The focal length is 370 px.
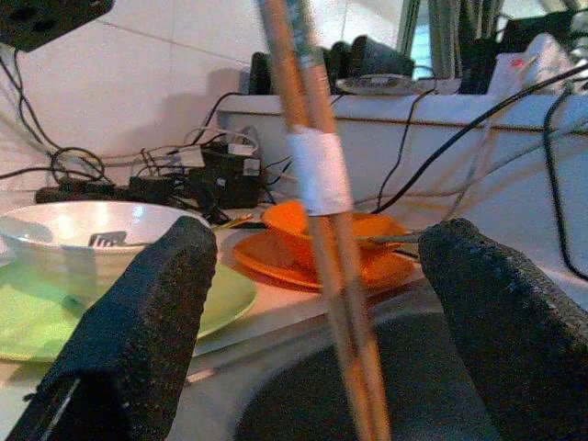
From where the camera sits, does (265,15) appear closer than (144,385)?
No

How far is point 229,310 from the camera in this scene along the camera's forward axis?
297 mm

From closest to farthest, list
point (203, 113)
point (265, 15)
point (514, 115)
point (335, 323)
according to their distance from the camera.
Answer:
point (265, 15)
point (335, 323)
point (514, 115)
point (203, 113)

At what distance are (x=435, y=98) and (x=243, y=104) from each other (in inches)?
17.89

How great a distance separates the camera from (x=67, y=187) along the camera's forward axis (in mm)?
601

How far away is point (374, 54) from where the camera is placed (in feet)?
2.170

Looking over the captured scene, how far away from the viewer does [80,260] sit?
0.831 feet

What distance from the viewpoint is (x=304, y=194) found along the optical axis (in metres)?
0.120

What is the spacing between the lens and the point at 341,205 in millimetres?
121

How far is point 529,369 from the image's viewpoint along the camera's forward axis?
0.208 feet

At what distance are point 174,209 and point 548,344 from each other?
1.169 ft

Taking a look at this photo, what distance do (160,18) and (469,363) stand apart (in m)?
0.869

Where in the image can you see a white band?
[317, 175]

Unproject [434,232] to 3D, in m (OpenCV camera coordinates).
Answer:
(0.039, 0.004, 0.101)

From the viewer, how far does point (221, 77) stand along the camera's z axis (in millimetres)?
867

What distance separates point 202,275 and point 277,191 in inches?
26.31

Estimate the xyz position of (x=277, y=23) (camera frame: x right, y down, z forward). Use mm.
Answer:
(-4, -54, 102)

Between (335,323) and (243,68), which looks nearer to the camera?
(335,323)
